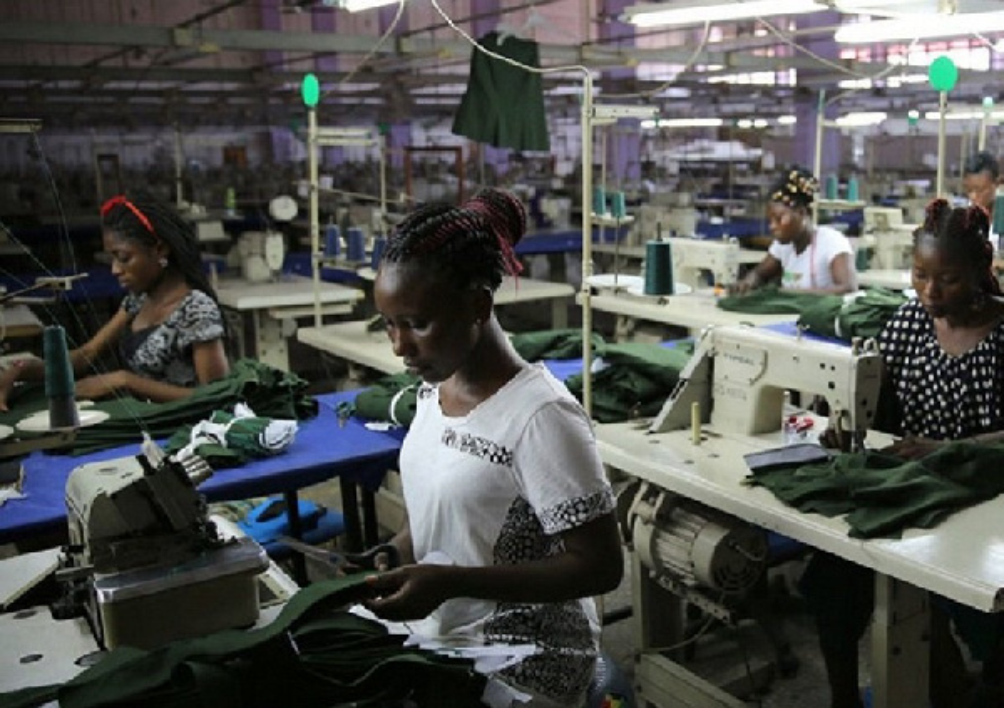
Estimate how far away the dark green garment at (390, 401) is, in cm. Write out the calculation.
Opposite edges: (355, 396), (416, 409)
True size ≈ 19.2 cm
Size in the image = √((416 − 355)² + (409 − 396)²) = 62 px
Focal length ≈ 1030 px
Distance = focal length × true size ÷ size in the image = 1030 × 19.2 ÷ 62 = 319.0 cm
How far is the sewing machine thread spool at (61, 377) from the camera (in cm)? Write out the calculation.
Opposite edges: (53, 325), (65, 428)
True size ≈ 23.7 cm
Size in the image = √((65 − 53)² + (428 − 325)²) = 104 px
Distance = focal length × true size ÷ size in the image = 1030 × 23.7 ÷ 104 = 234.7 cm
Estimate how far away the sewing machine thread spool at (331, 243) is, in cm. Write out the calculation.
Opposite edges: (332, 224), (331, 258)
True size ≈ 19.0 cm
Size in the image = √((332 − 331)² + (258 − 224)²) = 34 px
Distance = focal length × true size ÷ size in the image = 1030 × 19.0 ÷ 34 = 575.6 cm
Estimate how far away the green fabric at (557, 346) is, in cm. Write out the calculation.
Opposite edges: (514, 346), (605, 341)
True size ≈ 34.8 cm
Size in the image = √((605 − 514)² + (346 − 341)²) = 91 px
Distance = focal length × true size ÷ size in the image = 1030 × 34.8 ÷ 91 = 393.9 cm
